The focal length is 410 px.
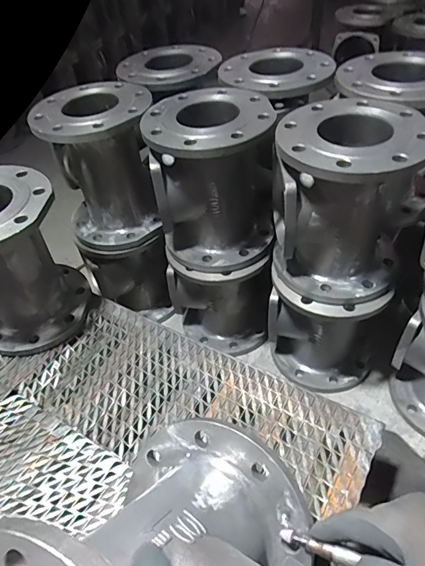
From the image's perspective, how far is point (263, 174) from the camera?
0.864m

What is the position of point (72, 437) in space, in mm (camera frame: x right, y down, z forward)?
(-209, 230, 614)

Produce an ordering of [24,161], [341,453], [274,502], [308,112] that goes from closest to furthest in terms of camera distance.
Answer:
[274,502]
[341,453]
[308,112]
[24,161]

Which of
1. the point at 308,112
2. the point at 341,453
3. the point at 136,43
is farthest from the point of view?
the point at 136,43

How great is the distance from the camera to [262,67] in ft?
2.543

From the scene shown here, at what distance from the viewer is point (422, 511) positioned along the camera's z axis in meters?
0.303

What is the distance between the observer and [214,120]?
661mm

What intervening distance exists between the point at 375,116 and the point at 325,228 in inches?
7.02

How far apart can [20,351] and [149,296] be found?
34.1cm

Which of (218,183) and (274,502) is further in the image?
(218,183)

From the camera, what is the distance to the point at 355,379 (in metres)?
0.848

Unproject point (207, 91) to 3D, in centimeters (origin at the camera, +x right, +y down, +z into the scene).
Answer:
(-0.9, -33.1, 71.4)

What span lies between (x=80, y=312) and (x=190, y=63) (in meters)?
0.544

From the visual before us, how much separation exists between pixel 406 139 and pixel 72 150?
0.542 meters

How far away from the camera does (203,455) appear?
43.8 centimetres

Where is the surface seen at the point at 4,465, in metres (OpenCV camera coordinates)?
(-0.298, 0.262, 0.591)

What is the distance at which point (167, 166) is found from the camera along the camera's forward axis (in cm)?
67.8

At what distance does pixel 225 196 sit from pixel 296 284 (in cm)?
19.7

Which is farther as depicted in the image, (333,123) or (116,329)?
(116,329)

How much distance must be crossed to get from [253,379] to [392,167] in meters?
0.368

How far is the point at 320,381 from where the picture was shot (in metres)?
0.861

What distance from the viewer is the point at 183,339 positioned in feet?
2.386
